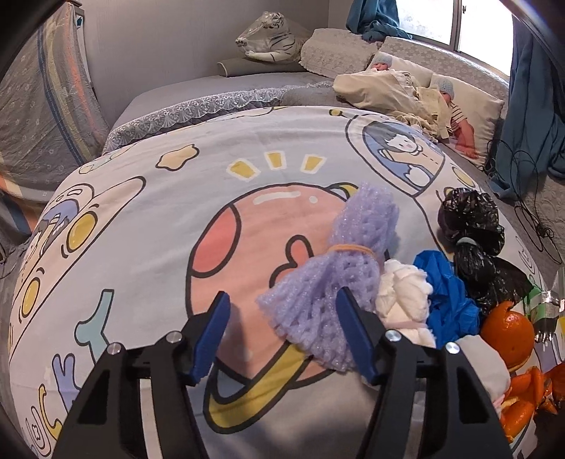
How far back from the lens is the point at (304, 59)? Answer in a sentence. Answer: The point at (304, 59) lies at roughly 140.7 cm from the camera.
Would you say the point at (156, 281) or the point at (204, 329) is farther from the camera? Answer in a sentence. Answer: Between the point at (156, 281) and the point at (204, 329), the object deeper in the scene is the point at (156, 281).
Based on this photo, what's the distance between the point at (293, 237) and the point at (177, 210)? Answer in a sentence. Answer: As the crow flies, the point at (293, 237) to the point at (177, 210) is 10.2 cm.
